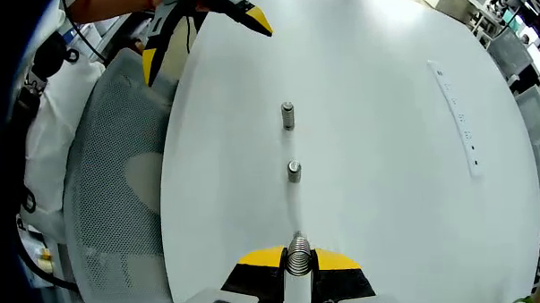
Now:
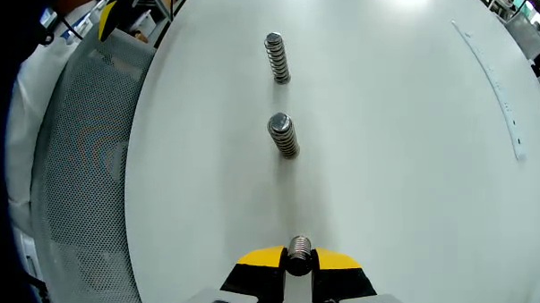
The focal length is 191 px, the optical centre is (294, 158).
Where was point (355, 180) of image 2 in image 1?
[335, 196]
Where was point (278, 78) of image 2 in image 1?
[286, 126]
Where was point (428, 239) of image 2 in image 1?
[388, 236]
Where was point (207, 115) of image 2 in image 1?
[234, 150]
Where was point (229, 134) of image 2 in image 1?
[252, 165]
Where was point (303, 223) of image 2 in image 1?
[303, 223]
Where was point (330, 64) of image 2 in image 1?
[322, 115]
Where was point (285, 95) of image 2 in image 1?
[291, 139]
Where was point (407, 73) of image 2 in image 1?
[377, 119]
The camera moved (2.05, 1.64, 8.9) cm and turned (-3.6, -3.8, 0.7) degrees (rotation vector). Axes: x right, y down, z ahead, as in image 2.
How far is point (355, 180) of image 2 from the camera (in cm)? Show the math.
In image 1: (335, 196)
Lens distortion: small
With the camera's turn undone = (335, 196) rotated by (3.6, 3.8, -0.7) degrees = (348, 184)
Parallax in x = 348 - 355 = -7 px, too small to triangulate
Depth by eye ≈ 15.2 cm
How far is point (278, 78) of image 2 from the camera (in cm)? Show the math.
In image 1: (286, 126)
Lens distortion: too large to triangulate
Depth by eye ≈ 17.3 cm
